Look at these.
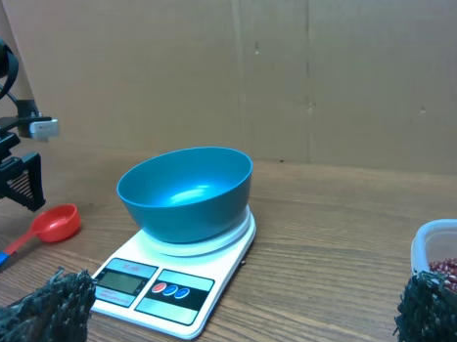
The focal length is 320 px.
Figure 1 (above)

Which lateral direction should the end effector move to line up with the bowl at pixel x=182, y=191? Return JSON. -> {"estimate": "left"}
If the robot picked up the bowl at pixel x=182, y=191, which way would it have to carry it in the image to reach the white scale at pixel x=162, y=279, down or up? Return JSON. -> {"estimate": "down"}
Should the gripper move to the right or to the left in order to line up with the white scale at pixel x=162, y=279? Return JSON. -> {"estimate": "left"}
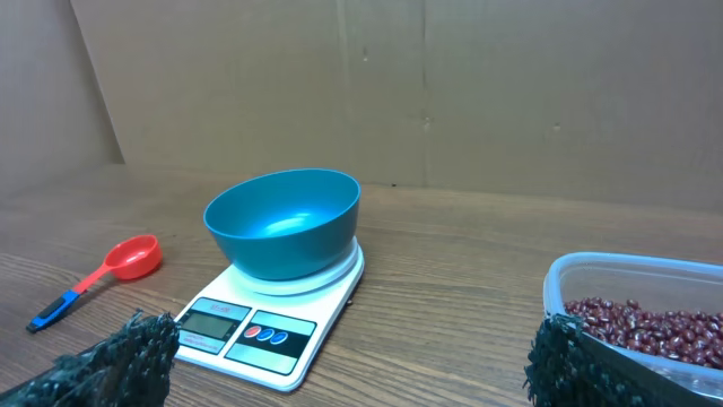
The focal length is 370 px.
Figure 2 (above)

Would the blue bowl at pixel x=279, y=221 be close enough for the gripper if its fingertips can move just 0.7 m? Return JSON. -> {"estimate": true}
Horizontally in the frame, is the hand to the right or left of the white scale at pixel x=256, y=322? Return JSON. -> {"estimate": "right"}
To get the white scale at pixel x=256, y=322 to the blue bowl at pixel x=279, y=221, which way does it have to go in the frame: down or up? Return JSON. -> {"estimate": "up"}
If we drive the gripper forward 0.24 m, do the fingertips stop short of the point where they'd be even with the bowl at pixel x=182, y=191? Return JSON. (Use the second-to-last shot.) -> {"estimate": true}
